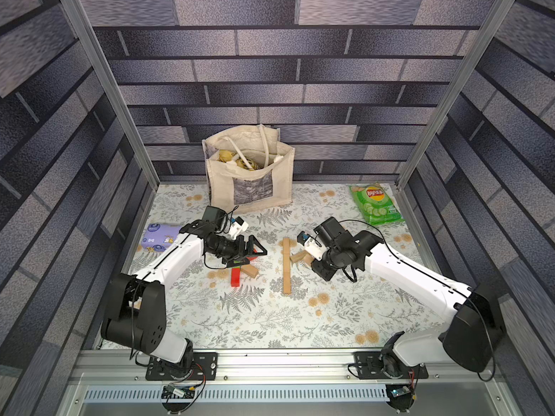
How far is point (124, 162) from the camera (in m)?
1.015
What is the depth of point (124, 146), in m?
1.017
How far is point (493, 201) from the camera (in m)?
0.761
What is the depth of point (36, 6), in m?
0.621
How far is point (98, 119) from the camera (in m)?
0.855
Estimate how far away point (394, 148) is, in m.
1.137
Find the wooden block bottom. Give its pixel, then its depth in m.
(286, 263), 0.969 m
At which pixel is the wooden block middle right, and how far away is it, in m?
(287, 276), 0.932 m
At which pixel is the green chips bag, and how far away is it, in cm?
(373, 202), 107.8 cm
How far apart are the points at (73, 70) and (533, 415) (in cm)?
154.8
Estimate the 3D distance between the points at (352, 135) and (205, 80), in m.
0.625
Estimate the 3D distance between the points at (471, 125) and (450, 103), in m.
0.138
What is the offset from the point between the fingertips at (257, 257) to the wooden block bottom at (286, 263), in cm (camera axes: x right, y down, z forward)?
10.5, 4.8, 13.9
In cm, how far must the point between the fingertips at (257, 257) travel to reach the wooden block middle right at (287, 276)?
17.2
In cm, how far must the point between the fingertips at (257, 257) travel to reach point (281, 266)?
16.7
